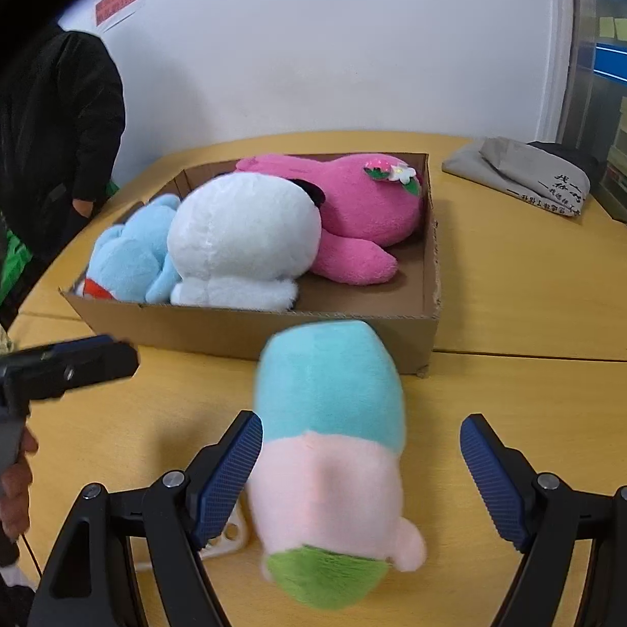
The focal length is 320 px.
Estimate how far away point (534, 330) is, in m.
0.311
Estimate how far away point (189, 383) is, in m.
0.266
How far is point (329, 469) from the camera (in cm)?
14.0
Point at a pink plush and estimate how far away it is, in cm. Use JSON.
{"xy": [368, 215], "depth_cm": 32.9}
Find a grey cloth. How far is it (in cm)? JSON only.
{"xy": [515, 168], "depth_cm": 51.7}
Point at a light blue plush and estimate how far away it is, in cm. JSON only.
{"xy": [328, 378], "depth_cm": 17.3}
